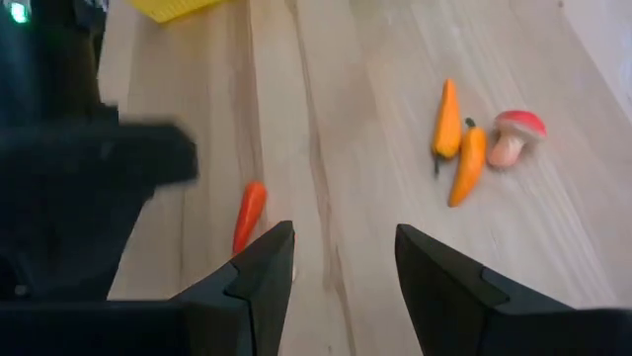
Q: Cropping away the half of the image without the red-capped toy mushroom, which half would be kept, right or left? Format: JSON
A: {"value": "right"}
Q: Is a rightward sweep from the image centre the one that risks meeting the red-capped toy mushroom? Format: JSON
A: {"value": "yes"}
